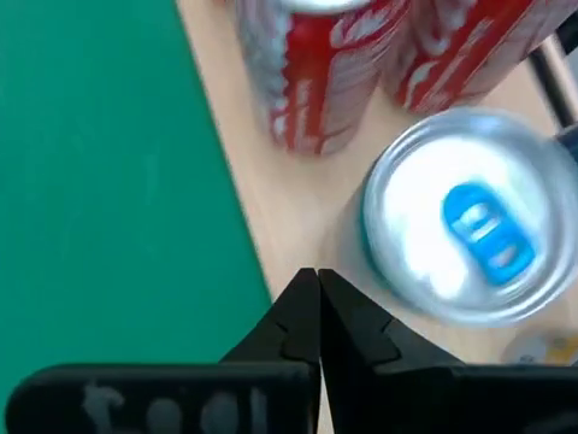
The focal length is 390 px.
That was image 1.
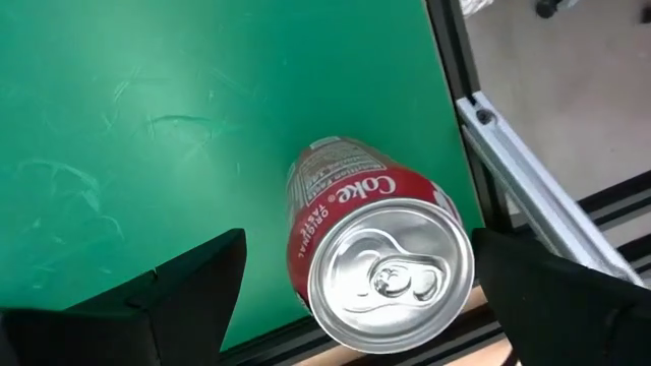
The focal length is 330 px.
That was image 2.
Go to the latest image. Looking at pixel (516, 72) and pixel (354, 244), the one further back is pixel (516, 72).
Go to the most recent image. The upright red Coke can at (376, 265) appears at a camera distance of 88 mm.
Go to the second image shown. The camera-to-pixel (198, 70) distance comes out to 180 mm.
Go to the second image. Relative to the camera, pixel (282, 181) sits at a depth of 204 mm.
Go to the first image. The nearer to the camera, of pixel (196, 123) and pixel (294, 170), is pixel (294, 170).
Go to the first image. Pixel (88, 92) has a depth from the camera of 293 mm.
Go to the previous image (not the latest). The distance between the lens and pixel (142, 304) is 265 mm.
